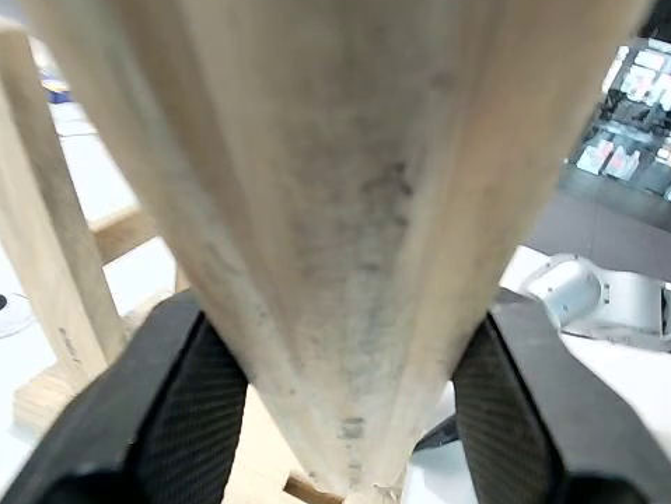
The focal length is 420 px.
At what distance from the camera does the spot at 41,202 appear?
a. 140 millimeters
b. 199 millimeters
a. 140 millimeters
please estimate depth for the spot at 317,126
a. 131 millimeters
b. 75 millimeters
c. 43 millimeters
c. 43 millimeters
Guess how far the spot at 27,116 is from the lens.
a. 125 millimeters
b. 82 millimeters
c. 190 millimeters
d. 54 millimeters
a. 125 millimeters
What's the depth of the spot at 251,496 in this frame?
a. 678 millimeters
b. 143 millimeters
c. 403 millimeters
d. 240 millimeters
d. 240 millimeters
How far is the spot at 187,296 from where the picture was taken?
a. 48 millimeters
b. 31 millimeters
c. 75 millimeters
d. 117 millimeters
c. 75 millimeters
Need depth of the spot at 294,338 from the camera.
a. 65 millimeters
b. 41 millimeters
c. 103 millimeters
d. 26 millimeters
a. 65 millimeters
